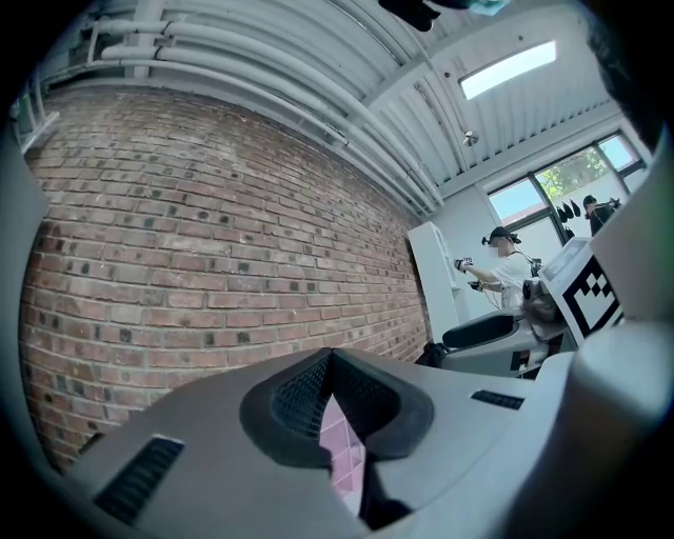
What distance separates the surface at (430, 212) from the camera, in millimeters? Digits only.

2230

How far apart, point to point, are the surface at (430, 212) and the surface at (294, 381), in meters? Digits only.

2.823

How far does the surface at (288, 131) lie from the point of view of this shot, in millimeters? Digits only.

900

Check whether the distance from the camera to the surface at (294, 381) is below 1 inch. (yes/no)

No

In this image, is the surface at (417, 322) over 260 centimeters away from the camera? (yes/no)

No

